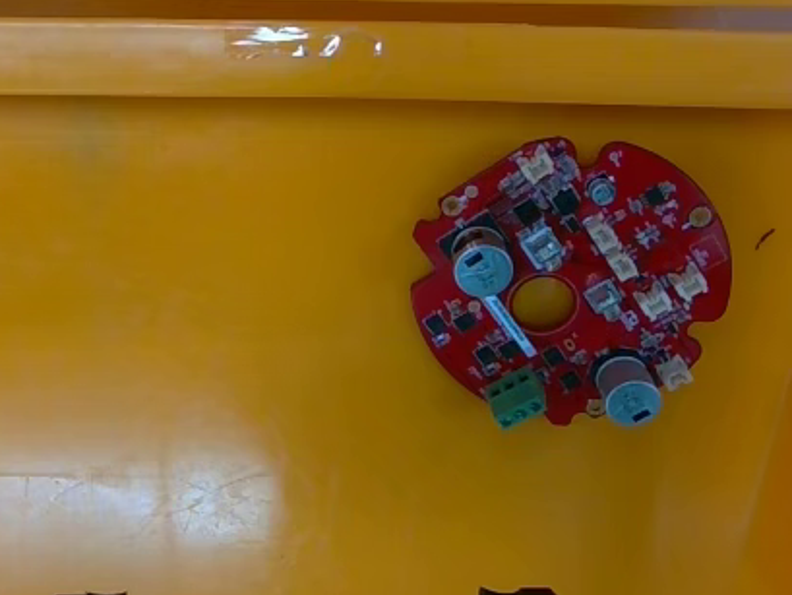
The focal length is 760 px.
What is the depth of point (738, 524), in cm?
26.7
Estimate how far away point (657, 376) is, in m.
0.231
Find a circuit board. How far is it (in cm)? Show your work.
Location: (636, 250)
Edge pixels: (415, 283), (730, 278)
Size in pixels = sqrt((730 - 415)^2 + (283 - 278)^2) = 315 px
True size: about 9.0 cm
Distance from the camera = focal length * true size / size in pixels = 760 * 9.0 / 315 = 21.7 cm
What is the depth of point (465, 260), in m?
0.207
